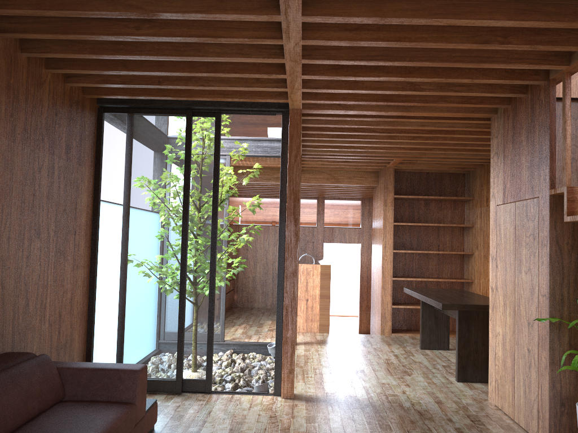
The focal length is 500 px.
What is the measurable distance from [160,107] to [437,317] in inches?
155

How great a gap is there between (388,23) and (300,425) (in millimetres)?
2537

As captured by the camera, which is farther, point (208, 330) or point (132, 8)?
point (208, 330)

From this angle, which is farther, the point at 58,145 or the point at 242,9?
the point at 58,145

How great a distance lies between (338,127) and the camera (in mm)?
4814

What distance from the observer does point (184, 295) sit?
3976 millimetres

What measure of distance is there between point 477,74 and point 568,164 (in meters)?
0.79

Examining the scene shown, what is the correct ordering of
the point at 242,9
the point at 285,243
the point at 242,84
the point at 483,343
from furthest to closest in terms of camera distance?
the point at 483,343
the point at 285,243
the point at 242,84
the point at 242,9

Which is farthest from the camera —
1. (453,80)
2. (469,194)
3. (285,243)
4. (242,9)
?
(469,194)

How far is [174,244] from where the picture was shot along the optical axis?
402 centimetres

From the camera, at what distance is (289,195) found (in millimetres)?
3991

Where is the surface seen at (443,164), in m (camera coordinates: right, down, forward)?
(1.93, -0.72, 6.60)

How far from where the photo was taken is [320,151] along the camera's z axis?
19.5 ft

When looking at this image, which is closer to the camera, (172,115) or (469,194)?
(172,115)

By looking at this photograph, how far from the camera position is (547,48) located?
2671 mm

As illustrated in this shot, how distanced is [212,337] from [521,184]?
2.60 meters

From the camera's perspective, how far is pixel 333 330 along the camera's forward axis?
961 cm

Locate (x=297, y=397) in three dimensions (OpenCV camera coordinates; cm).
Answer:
(0, 141, 394)

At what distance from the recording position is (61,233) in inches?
138

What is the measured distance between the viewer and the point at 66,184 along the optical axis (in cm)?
356

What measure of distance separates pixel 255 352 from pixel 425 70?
4012 mm

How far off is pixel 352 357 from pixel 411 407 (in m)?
1.67

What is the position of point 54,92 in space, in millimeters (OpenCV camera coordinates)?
(-1629, -851, 3358)
